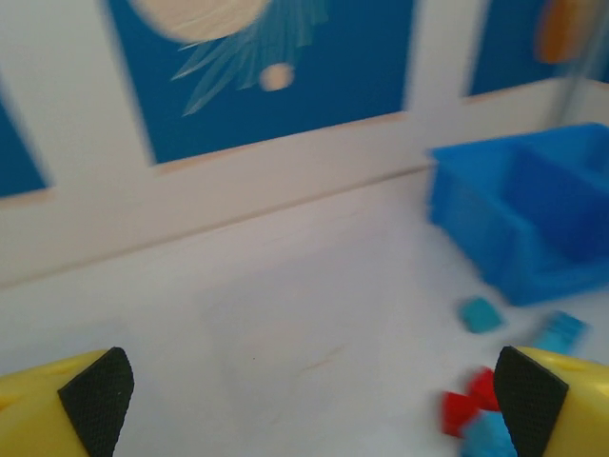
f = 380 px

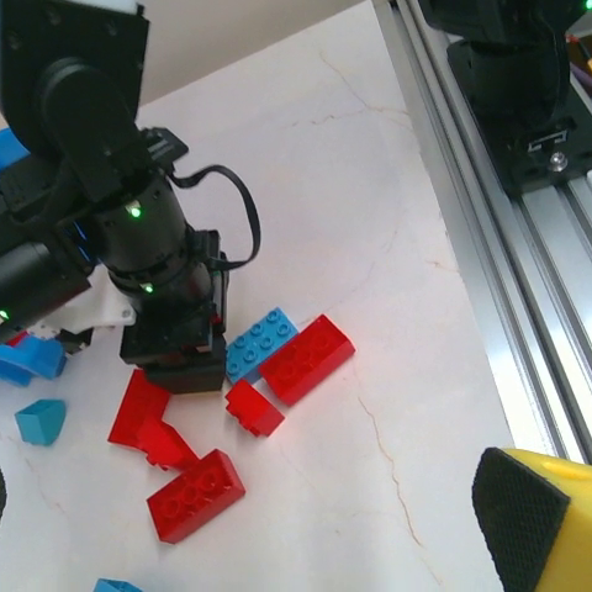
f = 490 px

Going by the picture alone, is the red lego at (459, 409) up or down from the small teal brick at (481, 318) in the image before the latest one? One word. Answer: Down.
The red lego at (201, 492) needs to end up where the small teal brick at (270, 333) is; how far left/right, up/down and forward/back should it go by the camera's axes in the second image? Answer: 2.0 inches to the right, 4.1 inches up, 1.8 inches forward.
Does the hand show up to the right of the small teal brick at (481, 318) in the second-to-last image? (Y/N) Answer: N.
